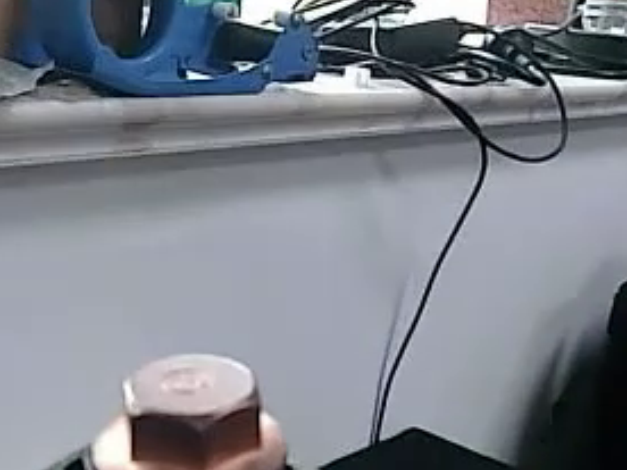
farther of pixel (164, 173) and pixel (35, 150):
Pixel (164, 173).
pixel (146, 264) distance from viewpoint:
58.6 centimetres.
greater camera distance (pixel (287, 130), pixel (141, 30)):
Pixel (287, 130).
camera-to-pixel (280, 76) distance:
60.7 centimetres.
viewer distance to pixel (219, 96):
56.2 centimetres.
